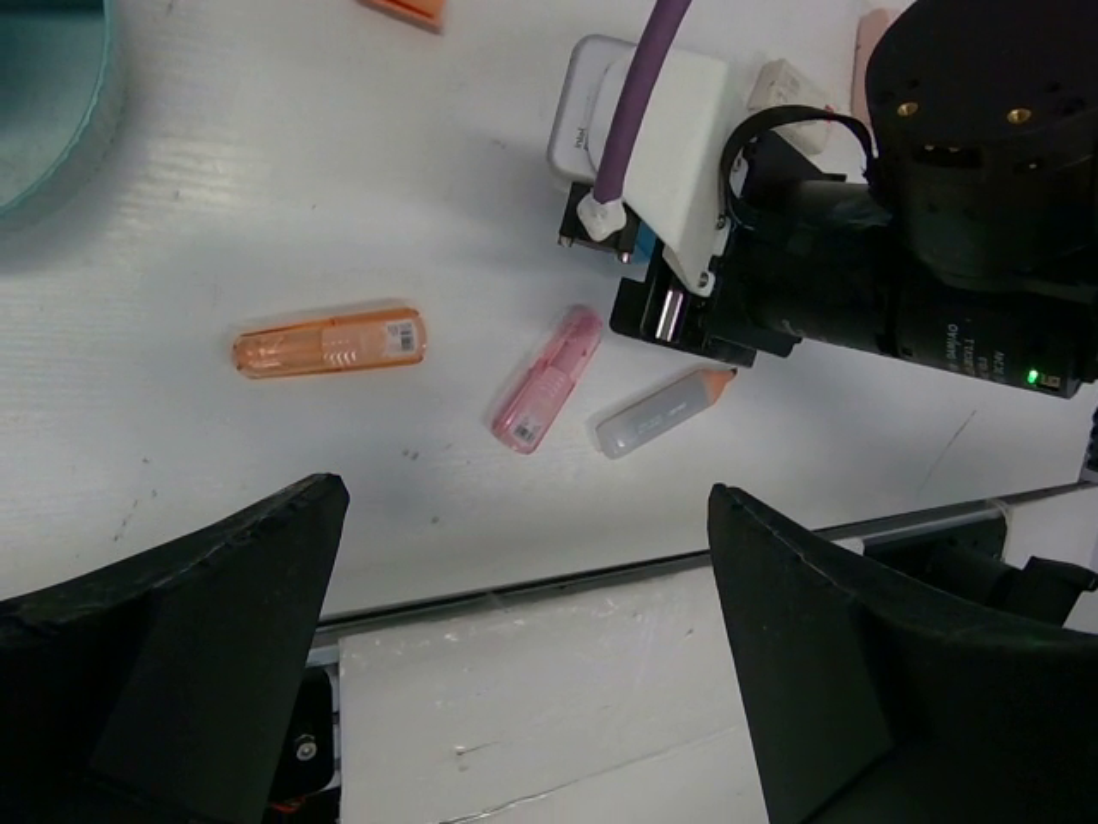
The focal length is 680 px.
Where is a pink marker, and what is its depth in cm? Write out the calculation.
Pixel: (532, 411)
Edge pixels: (507, 445), (594, 314)
Span in pixels = √((594 − 507)² + (445 − 314)²) = 157 px
True span ≈ 8.7 cm
Distance from the camera = focal length × true span ÷ span in pixels = 680 × 8.7 ÷ 157 = 37.7 cm
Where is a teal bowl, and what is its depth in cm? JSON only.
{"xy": [62, 90], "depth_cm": 22.9}
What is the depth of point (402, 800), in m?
0.39
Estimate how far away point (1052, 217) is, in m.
0.15
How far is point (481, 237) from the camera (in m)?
0.34
